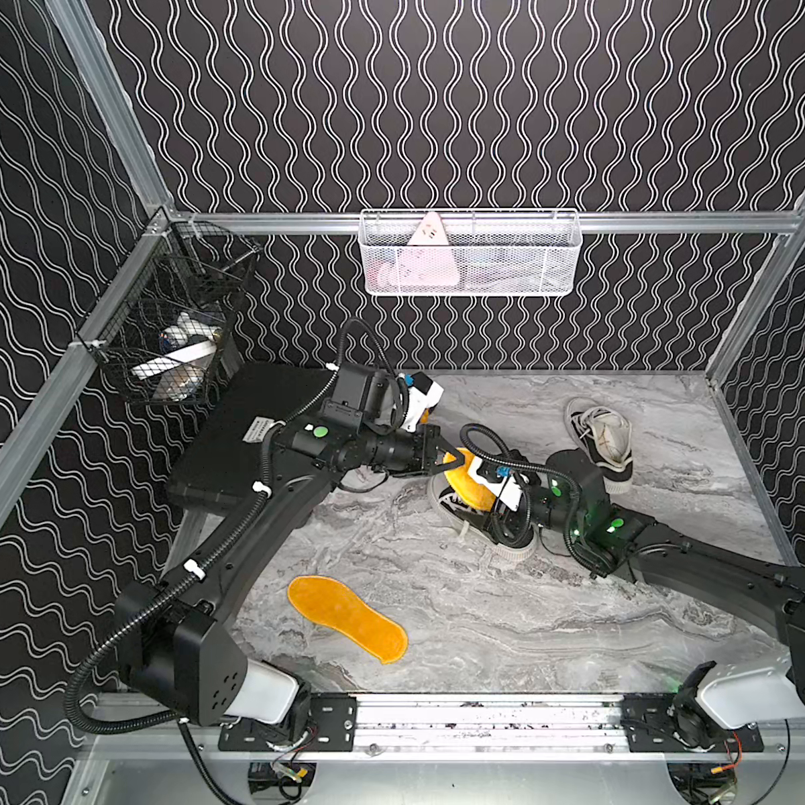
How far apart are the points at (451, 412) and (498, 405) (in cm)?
11.2
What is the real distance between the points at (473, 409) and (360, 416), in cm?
58.4
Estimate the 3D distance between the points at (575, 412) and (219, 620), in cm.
84.8
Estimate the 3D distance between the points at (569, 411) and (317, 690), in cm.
73.2
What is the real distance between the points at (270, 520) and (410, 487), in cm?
55.3
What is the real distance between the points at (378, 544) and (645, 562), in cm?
52.4
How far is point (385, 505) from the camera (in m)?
1.001
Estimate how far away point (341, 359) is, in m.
0.612
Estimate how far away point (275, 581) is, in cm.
90.2
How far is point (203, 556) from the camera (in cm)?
45.0
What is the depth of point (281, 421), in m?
0.595
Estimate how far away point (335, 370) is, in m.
0.608
